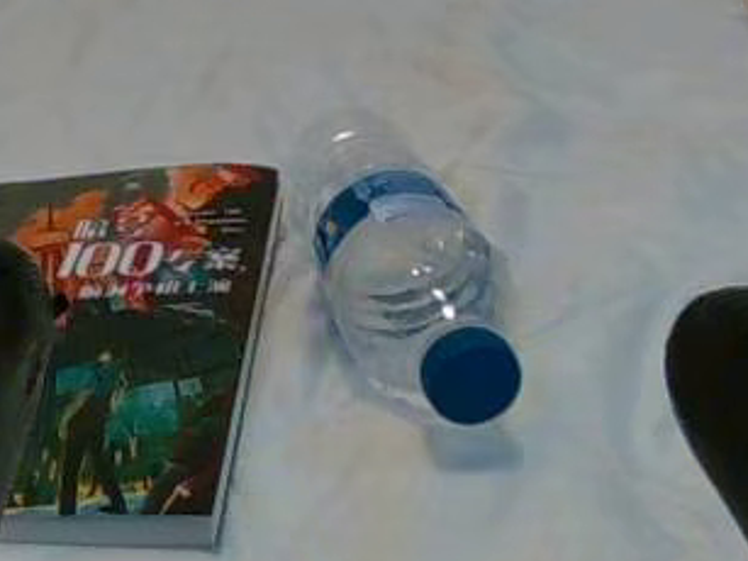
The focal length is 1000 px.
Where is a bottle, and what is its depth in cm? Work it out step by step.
Location: (405, 267)
Edge pixels: (325, 289), (491, 247)
Size in the image = sqrt((491 - 325)**2 + (289 - 247)**2) = 171 px
True size ~ 6.2 cm
Depth = focal length * true size / size in the image = 1000 * 6.2 / 171 = 36.3 cm
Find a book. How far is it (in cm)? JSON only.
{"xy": [152, 254], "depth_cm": 41.7}
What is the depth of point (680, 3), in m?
0.67
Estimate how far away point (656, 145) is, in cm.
50.4
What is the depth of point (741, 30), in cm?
62.7
